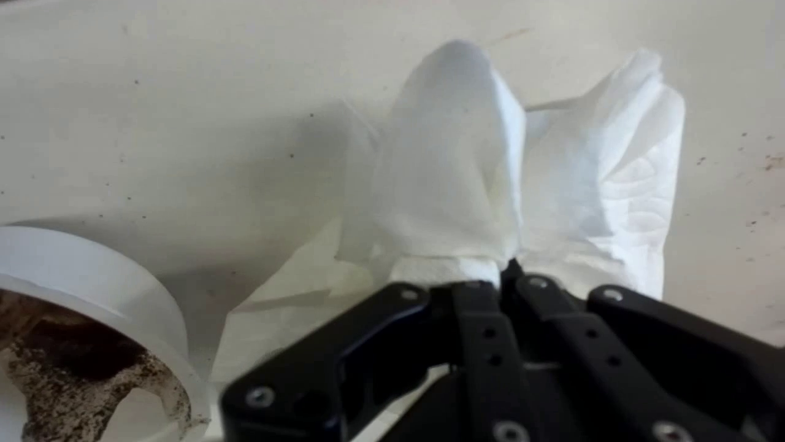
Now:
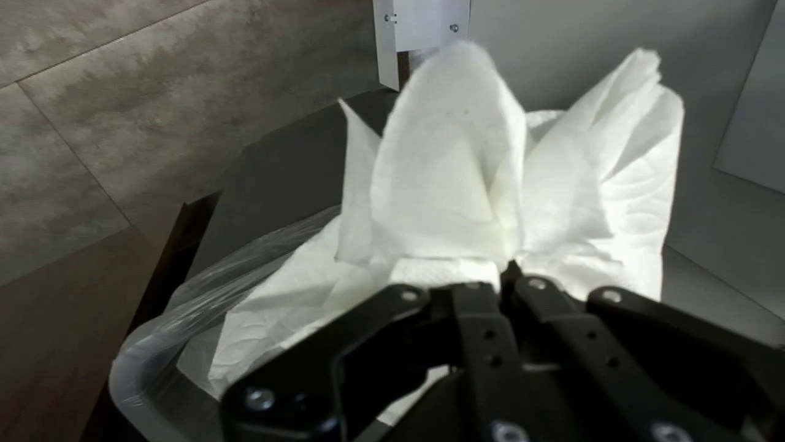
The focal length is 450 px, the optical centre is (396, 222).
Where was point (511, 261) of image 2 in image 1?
moved
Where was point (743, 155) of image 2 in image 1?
out of view
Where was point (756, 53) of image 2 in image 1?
out of view
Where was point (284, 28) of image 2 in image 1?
out of view
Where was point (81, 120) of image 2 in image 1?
out of view
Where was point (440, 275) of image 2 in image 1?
moved
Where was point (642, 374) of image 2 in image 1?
on the gripper
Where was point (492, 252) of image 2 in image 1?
moved
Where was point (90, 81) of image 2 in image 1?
out of view
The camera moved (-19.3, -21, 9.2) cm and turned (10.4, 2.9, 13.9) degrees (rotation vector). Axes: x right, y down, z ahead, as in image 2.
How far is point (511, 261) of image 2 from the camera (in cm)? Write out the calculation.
Match in image 1: it moved, so can't triangulate
Estimated depth ≈ 14.3 cm
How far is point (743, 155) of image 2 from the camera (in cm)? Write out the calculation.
Match in image 1: out of view, so can't triangulate
Estimated depth ≈ 23.4 cm
